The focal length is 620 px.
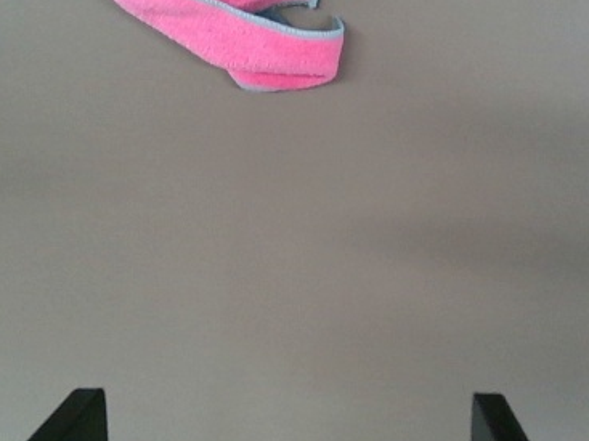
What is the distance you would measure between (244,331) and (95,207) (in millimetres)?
167

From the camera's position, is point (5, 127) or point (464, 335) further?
point (464, 335)

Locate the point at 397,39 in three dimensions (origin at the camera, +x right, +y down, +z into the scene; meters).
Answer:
(0.078, -0.138, 0.460)

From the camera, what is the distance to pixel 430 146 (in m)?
0.491

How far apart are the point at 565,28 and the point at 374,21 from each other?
0.146 metres

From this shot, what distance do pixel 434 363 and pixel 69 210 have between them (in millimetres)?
346

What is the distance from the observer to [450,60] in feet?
1.521

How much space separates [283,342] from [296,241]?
0.100 m

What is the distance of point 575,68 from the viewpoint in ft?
1.510

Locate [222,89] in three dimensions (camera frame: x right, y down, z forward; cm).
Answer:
(-5.6, -10.3, 48.2)

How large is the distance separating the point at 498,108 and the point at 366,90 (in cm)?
10.5

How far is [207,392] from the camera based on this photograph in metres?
0.593

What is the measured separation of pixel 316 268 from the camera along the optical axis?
0.538 metres

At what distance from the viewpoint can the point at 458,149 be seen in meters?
0.491

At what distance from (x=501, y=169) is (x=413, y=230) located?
8.8cm

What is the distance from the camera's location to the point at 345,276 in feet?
1.770

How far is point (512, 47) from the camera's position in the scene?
17.99 inches

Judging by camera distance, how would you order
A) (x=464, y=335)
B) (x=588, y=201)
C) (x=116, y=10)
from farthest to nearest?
(x=464, y=335) → (x=588, y=201) → (x=116, y=10)

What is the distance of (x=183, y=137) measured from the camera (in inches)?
19.62

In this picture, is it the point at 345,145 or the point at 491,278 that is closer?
the point at 345,145

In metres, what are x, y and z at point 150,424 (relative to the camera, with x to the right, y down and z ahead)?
(-0.136, 0.192, 0.611)

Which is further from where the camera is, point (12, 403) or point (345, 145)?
point (12, 403)

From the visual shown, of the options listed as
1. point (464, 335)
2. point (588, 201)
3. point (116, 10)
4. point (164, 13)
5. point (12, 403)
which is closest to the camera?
point (164, 13)
